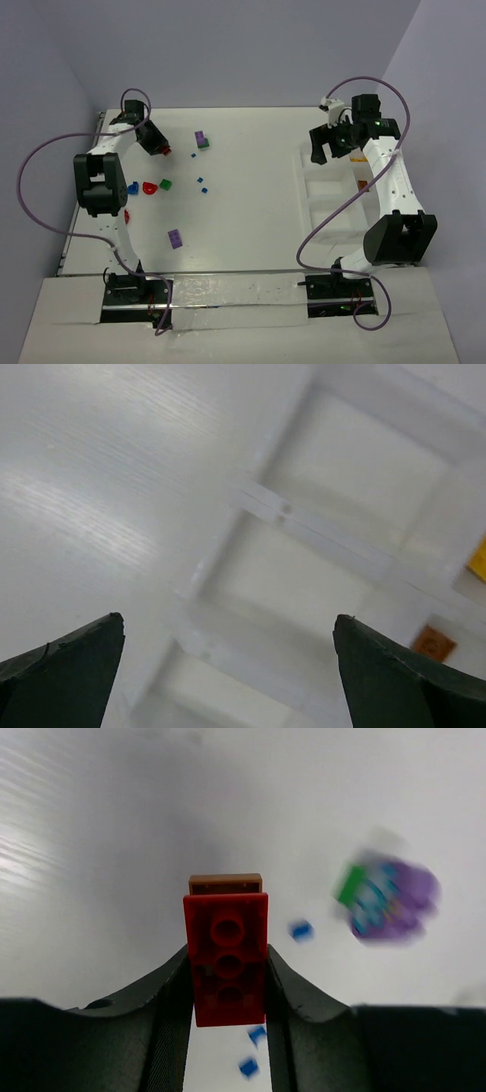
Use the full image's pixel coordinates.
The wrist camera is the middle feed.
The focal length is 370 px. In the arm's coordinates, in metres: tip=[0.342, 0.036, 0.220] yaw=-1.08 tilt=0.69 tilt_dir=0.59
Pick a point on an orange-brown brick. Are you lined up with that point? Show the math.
Orange-brown brick: at (432, 642)
Spot straight below the gripper: (254, 554)
Gap right in the picture: about 0.167 m
Gap up in the picture: about -0.079 m
Picture right, in the arm's axes = (cos(yaw), sin(yaw)) = (cos(-1.08), sin(-1.08)) = (0.471, -0.882)
Picture up, in the arm's axes = (-sin(yaw), cos(yaw)) = (0.882, 0.471)
Move = gap right * picture right + gap up * picture up = 0.167 * (0.471, -0.882) + (-0.079) * (0.882, 0.471) = (0.009, -0.185) m
New position = tip + move = (0.342, 0.036) + (0.009, -0.185) = (0.351, -0.149) m
Length of the move = sqrt(0.009^2 + (-0.185)^2) = 0.185 m
Lined up (within 0.02 m)? 0.185 >= 0.02, so no
